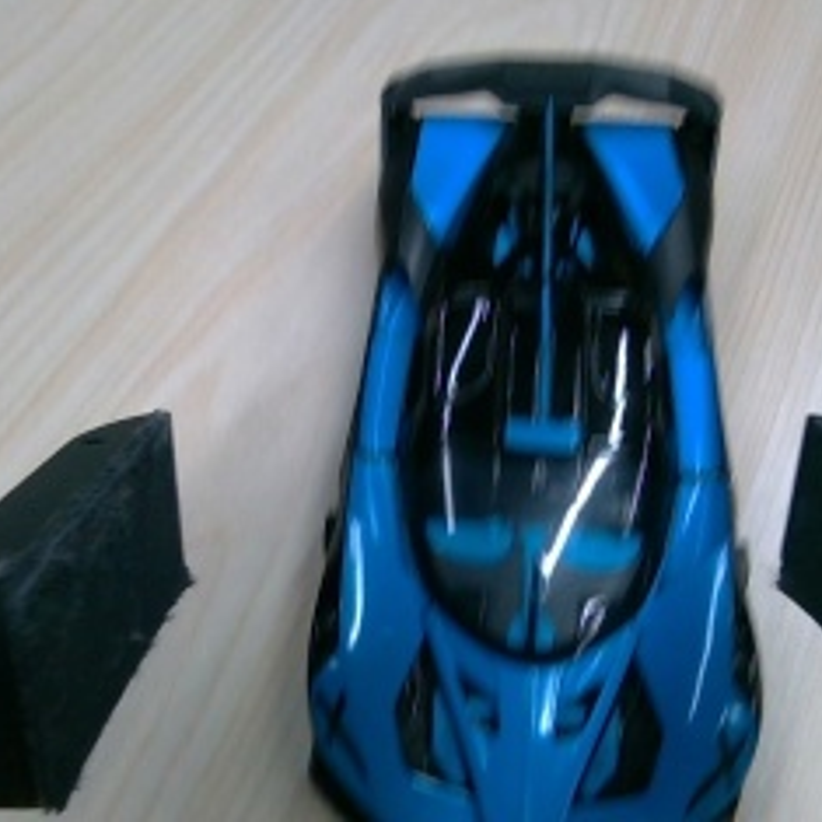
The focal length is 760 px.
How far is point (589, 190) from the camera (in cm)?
13.8
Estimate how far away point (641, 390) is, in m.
0.122
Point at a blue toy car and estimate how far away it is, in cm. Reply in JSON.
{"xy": [536, 690], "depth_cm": 10.8}
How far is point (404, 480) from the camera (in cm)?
12.0
